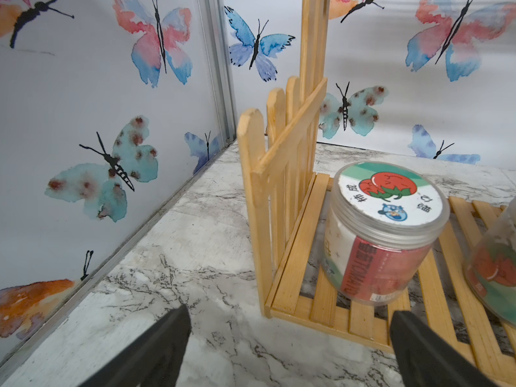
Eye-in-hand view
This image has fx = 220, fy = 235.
What is the separation between the fingertips and the jar located at (x=388, y=213)? No need to be exact. Answer: 90 mm.
